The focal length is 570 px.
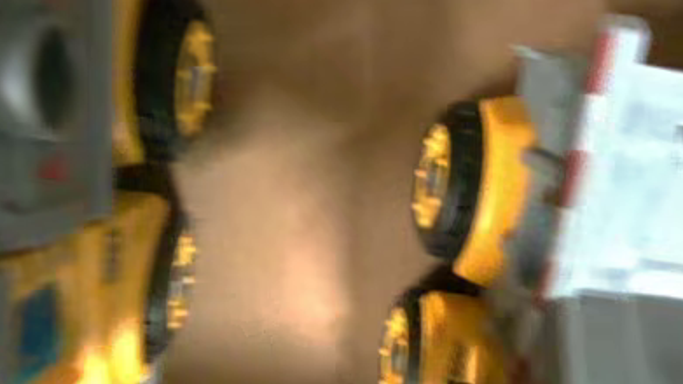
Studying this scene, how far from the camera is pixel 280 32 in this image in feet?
0.422

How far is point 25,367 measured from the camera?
0.262ft

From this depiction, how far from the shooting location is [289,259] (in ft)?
0.466

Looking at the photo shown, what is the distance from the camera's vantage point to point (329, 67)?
0.430 ft

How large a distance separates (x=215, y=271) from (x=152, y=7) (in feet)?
0.215

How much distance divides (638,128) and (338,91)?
6.9 cm

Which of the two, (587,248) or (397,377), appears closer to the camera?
(587,248)

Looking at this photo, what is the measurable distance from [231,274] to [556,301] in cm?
8.2

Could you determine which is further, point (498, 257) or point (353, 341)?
point (353, 341)

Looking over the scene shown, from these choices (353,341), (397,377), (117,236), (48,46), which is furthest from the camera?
(353,341)

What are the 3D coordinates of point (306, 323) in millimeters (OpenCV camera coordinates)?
(-9, 34, 147)

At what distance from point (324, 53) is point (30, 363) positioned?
84 millimetres

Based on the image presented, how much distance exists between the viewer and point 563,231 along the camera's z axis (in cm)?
8.6

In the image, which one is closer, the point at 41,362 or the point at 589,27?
the point at 41,362

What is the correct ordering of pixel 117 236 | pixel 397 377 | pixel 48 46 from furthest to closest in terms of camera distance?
pixel 397 377 → pixel 117 236 → pixel 48 46

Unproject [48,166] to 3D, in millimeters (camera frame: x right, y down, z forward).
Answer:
(-40, -3, 80)

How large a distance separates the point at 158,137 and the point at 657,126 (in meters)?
0.084

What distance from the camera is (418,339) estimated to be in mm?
120

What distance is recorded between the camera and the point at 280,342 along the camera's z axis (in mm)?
148

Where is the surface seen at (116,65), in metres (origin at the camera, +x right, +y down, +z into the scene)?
(-0.036, -0.020, 0.094)

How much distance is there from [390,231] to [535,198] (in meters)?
0.048

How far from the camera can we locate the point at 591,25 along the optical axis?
5.10 inches

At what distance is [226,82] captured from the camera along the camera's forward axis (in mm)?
131
